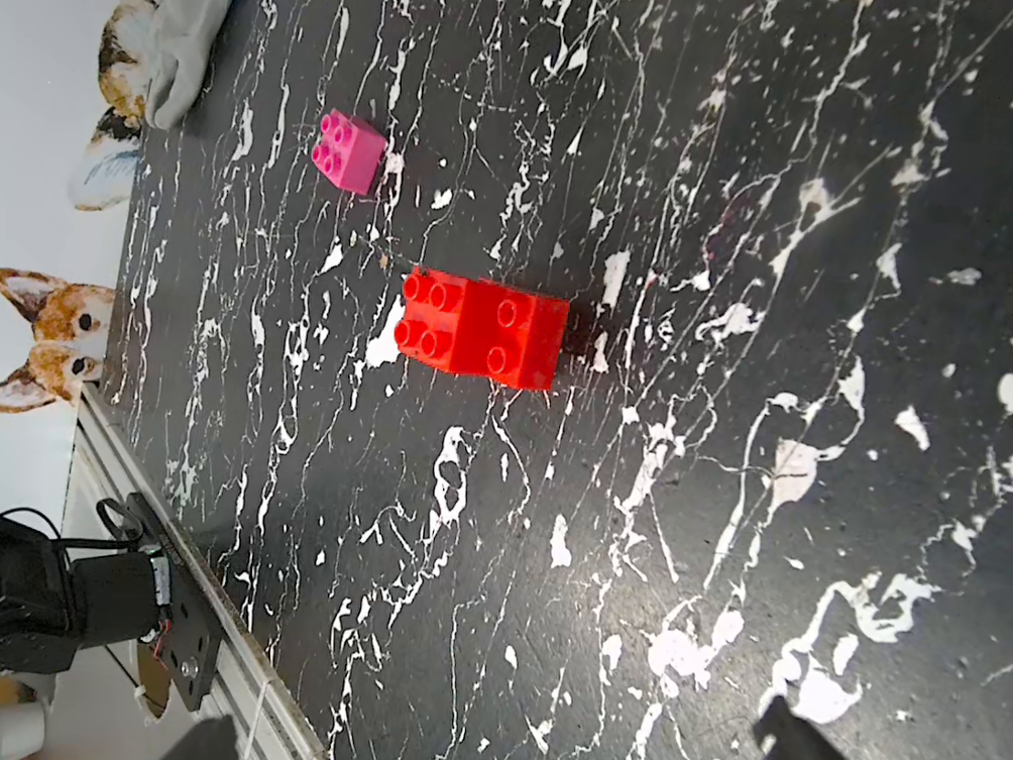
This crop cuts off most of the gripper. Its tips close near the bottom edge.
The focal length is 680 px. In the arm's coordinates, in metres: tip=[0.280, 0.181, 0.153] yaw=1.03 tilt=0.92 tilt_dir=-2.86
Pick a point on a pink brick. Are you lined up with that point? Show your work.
Pink brick: at (351, 147)
Going straight down, the gripper lands at: (849, 602)
Gap right in the picture ≈ -0.237 m
Gap up in the picture ≈ 0.190 m
Picture right, in the arm's axes = (cos(yaw), sin(yaw)) = (cos(1.03), sin(1.03)) = (0.515, 0.857)
Picture up, in the arm's axes = (-sin(yaw), cos(yaw)) = (-0.857, 0.515)
Move = gap right × picture right + gap up × picture up = -0.237 × (0.515, 0.857) + 0.190 × (-0.857, 0.515) = (-0.285, -0.105) m
Target = tip + move = (0.280, 0.181) + (-0.285, -0.105) = (-0.005, 0.076) m
Distance to move = √((-0.285)² + (-0.105)²) = 0.304 m
Lined up (within 0.02 m)? 0.304 ≥ 0.02, so no
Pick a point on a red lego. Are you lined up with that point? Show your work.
Red lego: at (479, 328)
Going straight down, the gripper lands at: (849, 602)
Gap right in the picture ≈ -0.104 m
Gap up in the picture ≈ 0.080 m
Picture right, in the arm's axes = (cos(yaw), sin(yaw)) = (cos(1.03), sin(1.03)) = (0.515, 0.857)
Picture up, in the arm's axes = (-sin(yaw), cos(yaw)) = (-0.857, 0.515)
Move = gap right × picture right + gap up × picture up = -0.104 × (0.515, 0.857) + 0.080 × (-0.857, 0.515) = (-0.122, -0.048) m
Target = tip + move = (0.280, 0.181) + (-0.122, -0.048) = (0.158, 0.133) m
Distance to move = √((-0.122)² + (-0.048)²) = 0.131 m
Lined up (within 0.02 m)? 0.131 ≥ 0.02, so no
